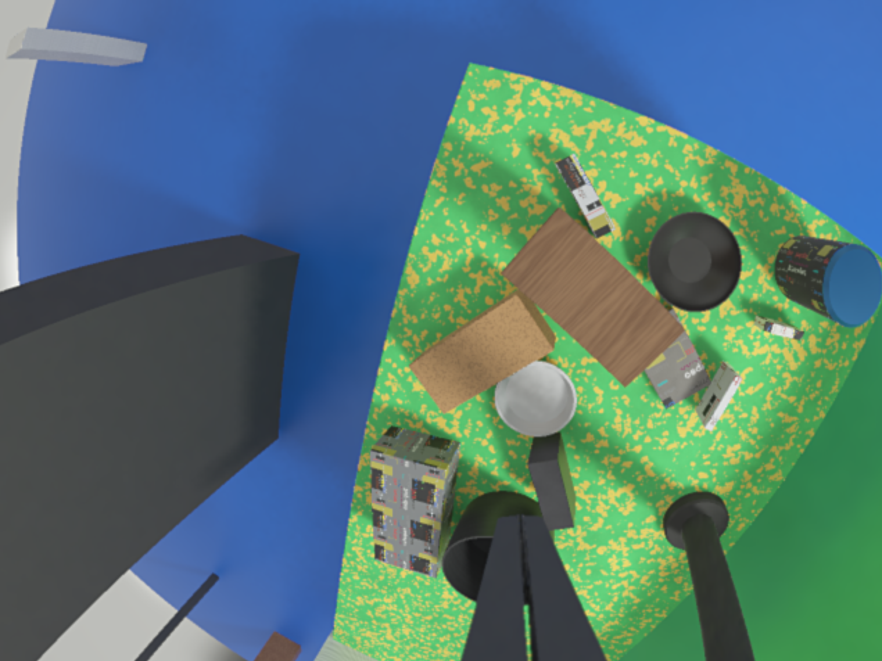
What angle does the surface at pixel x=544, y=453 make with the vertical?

0°

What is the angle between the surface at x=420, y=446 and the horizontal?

90°

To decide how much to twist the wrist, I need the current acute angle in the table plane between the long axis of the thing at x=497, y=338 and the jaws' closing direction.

35°

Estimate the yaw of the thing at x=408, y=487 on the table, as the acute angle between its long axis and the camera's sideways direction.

85°

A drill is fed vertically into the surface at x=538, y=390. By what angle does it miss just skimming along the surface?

90°

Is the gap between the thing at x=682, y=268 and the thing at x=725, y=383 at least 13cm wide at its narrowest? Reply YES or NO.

NO

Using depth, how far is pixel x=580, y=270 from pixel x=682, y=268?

20cm

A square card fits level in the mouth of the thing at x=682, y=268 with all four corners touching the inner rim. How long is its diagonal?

10cm

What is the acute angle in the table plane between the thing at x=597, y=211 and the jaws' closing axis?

61°

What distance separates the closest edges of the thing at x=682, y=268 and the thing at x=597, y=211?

4cm

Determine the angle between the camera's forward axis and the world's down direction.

24°

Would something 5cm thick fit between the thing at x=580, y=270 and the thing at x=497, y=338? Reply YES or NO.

NO

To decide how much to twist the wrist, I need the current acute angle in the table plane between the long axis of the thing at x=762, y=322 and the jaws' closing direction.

7°

